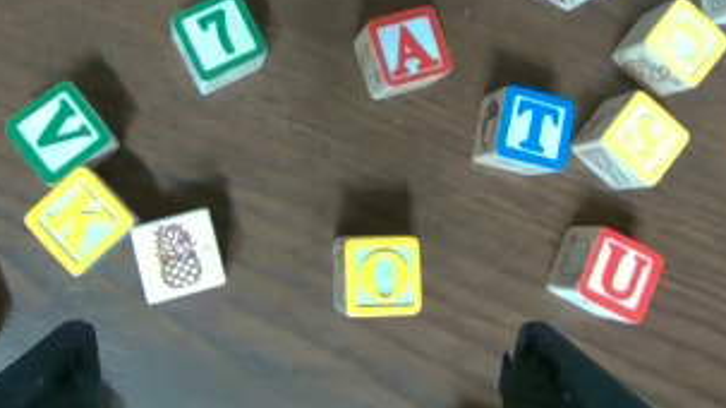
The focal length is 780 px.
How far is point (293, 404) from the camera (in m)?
0.32
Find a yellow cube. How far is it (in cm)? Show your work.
Location: (82, 219)
Opposite edges: (49, 251), (109, 192)
Apparent span = √((109 − 49)² + (251 − 192)²) = 84 px
True span ≈ 3.1 cm
Distance = focal length × true span ÷ apparent span = 780 × 3.1 ÷ 84 = 28.8 cm
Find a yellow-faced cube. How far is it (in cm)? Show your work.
Location: (672, 46)
Opposite edges: (640, 80), (706, 14)
Apparent span = √((706 − 640)² + (80 − 14)²) = 93 px
True span ≈ 3.9 cm
Distance = focal length × true span ÷ apparent span = 780 × 3.9 ÷ 93 = 32.7 cm
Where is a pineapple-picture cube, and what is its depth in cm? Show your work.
Location: (173, 243)
Opposite edges: (139, 266), (216, 246)
Apparent span = √((216 − 139)² + (266 − 246)²) = 80 px
True span ≈ 2.9 cm
Distance = focal length × true span ÷ apparent span = 780 × 2.9 ÷ 80 = 28.3 cm
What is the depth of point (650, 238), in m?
0.35
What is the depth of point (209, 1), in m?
0.31
